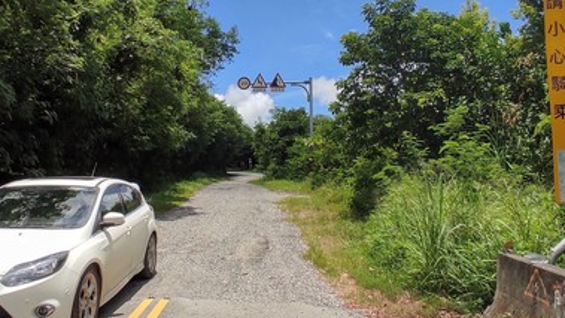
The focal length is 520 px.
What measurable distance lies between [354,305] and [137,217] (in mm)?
3036

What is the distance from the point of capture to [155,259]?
7.91 m

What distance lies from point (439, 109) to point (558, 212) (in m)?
6.99

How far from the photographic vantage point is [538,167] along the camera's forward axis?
357 inches

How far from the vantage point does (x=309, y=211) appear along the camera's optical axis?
1746 cm

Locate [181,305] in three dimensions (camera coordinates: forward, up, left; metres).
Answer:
(6.14, -1.69, 1.19)

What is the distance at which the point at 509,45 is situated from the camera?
1295cm

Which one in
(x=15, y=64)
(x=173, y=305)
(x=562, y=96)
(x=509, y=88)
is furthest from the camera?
(x=509, y=88)

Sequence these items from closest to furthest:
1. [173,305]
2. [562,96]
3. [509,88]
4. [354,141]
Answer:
[562,96] → [173,305] → [509,88] → [354,141]

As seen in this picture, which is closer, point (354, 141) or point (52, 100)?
point (52, 100)

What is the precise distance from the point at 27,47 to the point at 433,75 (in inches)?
371

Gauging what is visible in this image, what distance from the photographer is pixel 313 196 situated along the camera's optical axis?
76.3ft

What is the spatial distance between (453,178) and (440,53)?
4986 mm

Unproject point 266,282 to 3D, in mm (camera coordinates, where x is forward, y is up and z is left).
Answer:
(7423, -1710, 247)

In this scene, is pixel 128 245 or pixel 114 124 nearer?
pixel 128 245

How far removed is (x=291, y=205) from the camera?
65.0 feet

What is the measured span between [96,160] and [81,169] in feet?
7.84

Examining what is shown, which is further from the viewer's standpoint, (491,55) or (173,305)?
(491,55)

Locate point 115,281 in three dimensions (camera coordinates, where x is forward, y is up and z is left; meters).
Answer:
(5.91, -1.38, 1.90)

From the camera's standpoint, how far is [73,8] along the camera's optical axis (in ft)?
37.5

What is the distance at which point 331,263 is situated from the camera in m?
8.74

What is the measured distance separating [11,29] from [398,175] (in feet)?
27.9

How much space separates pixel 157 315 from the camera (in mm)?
5700
